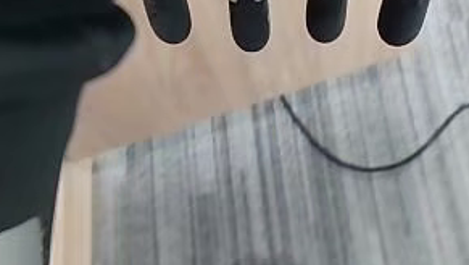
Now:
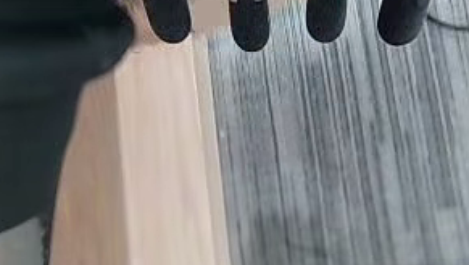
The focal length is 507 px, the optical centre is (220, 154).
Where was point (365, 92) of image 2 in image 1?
[259, 228]
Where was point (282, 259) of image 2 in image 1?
out of view
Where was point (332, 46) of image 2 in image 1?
[227, 174]
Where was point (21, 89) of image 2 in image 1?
on the gripper
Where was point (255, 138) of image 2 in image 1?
out of view
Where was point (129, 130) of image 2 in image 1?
out of view
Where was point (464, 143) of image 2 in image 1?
out of view
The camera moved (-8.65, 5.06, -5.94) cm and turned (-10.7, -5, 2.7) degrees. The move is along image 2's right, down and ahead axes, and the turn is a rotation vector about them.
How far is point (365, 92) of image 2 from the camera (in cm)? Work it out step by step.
Same point in image 1: (259, 228)
Lens distortion: small
Without the rotation = (259, 228) rotated by (10.7, 5, -2.7) degrees = (305, 130)
Shift in x = 305 − 365 = -60 px
Pixels from centre = 305 − 220 = 85 px
Depth = (focal length × move right − pixels from centre × move ahead) ÷ shift = (507 × (-8.65) − 85 × (-5.94)) ÷ (-60) = (-4385.55 − (-504.9)) ÷ (-60) = -3880.65 ÷ (-60) = 64.7 cm
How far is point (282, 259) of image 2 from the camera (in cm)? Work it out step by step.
Same point in image 1: out of view, so can't triangulate
Depth ≈ 64.9 cm
